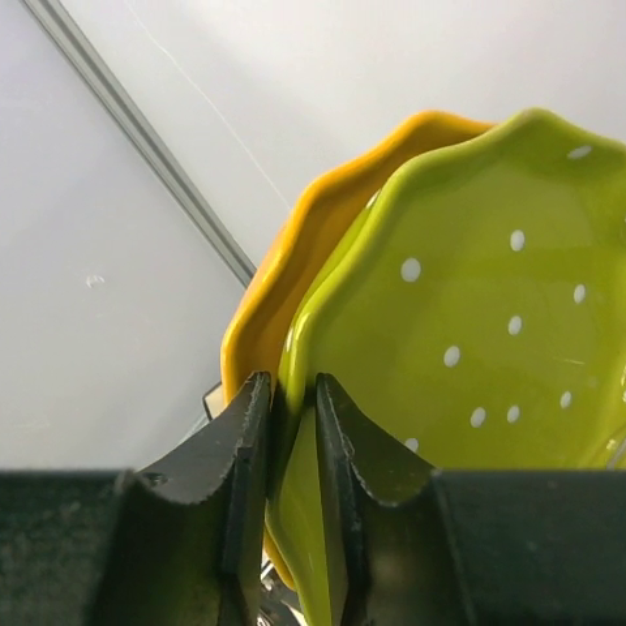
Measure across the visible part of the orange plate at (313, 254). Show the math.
True size ≈ 10.2 cm
Opposite edges: (220, 367), (436, 112)
Apparent size = √((436 - 220)² + (367 - 112)²) = 334 px
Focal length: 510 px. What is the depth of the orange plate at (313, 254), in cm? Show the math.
Distance = focal length × true size / apparent size = 510 × 10.2 / 334 = 15.6 cm
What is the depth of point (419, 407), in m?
0.172
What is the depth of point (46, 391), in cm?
73.4
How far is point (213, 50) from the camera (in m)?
0.480
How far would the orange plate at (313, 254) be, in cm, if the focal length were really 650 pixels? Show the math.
Distance = focal length × true size / apparent size = 650 × 10.2 / 334 = 19.9 cm
